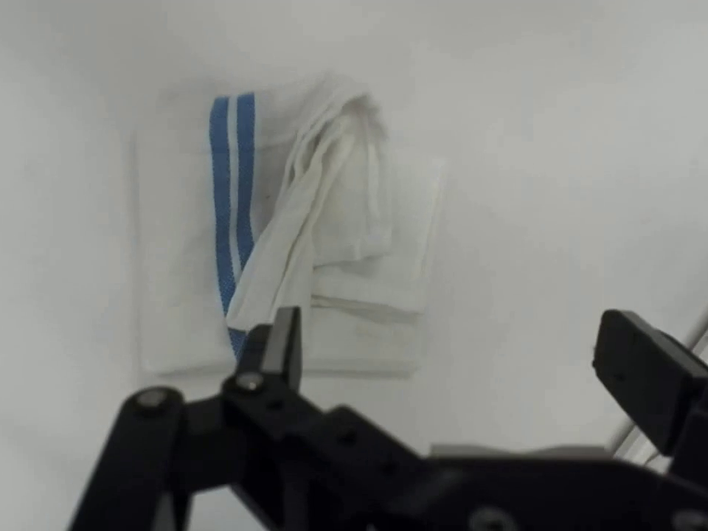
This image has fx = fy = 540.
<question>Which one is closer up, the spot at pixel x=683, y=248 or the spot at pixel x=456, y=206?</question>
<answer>The spot at pixel x=456, y=206.</answer>
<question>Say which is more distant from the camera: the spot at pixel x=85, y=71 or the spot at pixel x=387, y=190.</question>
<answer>The spot at pixel x=387, y=190.</answer>
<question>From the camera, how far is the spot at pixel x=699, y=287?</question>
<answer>43.4 cm.</answer>
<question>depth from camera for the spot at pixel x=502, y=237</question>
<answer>38.0 cm.</answer>
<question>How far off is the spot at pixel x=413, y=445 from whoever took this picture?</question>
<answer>38.4 cm.</answer>
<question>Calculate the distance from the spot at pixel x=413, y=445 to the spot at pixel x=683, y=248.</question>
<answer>25.9 cm.</answer>
